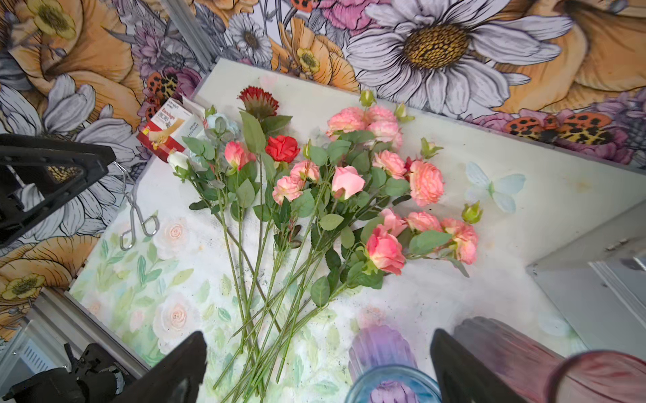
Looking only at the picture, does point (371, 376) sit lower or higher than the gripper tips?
Lower
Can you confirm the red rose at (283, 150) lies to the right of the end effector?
No
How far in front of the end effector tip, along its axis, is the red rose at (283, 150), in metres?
0.434 m
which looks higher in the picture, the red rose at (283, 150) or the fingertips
The red rose at (283, 150)
